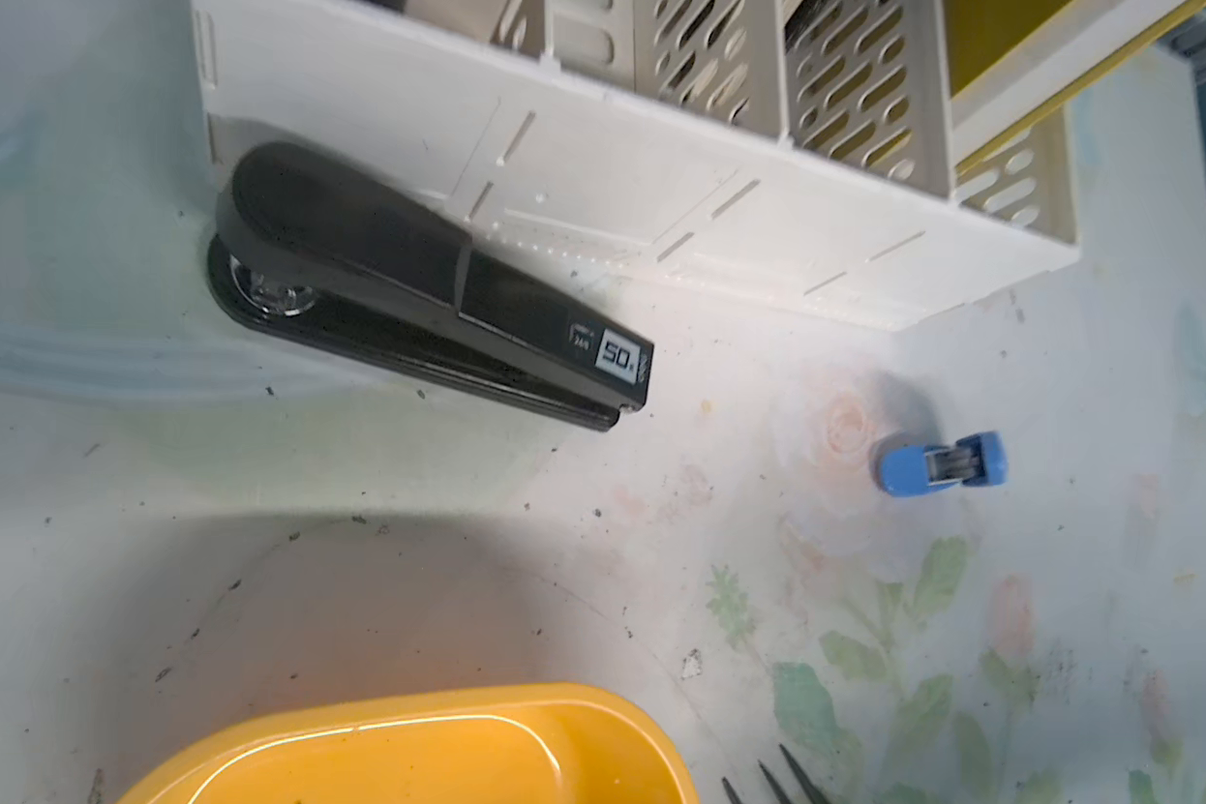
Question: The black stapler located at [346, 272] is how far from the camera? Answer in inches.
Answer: I'd estimate 7.0 in.

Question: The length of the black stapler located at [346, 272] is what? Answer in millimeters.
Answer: Roughly 145 mm.

